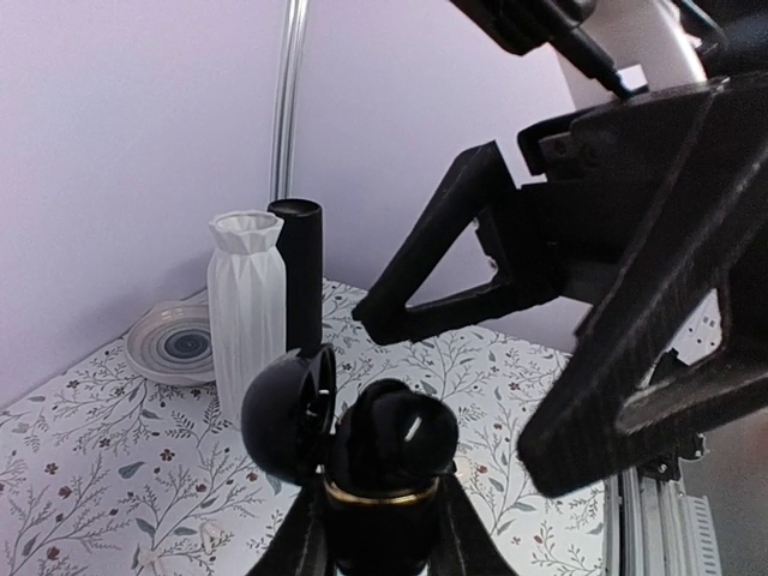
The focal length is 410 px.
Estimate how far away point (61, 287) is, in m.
0.430
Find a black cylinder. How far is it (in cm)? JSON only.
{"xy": [300, 243], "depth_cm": 50.2}
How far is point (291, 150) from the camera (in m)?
0.801
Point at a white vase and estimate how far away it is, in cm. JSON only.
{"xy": [246, 269], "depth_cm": 35.4}
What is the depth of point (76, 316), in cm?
46.1
